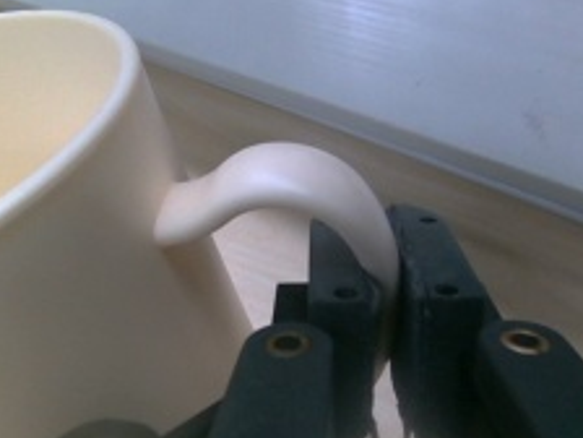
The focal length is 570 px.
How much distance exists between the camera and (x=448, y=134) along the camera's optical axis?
0.646 ft

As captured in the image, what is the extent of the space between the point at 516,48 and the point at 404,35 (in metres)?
0.045

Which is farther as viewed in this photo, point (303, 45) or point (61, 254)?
point (303, 45)

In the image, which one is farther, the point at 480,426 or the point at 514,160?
the point at 514,160

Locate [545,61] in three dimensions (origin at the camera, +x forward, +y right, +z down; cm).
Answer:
(21.2, 9.8, -6.1)

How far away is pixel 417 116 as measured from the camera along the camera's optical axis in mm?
204

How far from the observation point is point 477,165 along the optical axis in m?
0.194

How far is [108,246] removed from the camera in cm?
7.5

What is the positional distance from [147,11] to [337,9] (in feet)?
0.302

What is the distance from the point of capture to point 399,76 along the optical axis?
0.218 meters

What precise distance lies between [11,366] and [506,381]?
0.057 metres

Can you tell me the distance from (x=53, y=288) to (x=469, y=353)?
0.178 ft

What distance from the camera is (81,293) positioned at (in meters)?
0.073

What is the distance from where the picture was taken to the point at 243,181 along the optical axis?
8.0cm

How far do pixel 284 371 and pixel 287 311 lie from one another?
0.021 metres

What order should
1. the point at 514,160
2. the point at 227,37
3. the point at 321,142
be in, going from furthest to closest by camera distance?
1. the point at 227,37
2. the point at 321,142
3. the point at 514,160

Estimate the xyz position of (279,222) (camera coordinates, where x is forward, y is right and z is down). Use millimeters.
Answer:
(207, -4, 1)

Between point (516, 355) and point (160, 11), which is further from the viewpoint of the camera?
point (160, 11)

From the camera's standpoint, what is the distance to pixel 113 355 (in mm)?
80

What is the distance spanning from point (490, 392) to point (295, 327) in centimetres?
2.5

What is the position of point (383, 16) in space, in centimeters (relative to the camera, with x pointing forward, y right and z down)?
(24.3, 4.0, -8.7)

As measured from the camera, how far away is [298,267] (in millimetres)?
195

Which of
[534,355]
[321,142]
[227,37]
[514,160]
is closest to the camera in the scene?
[534,355]
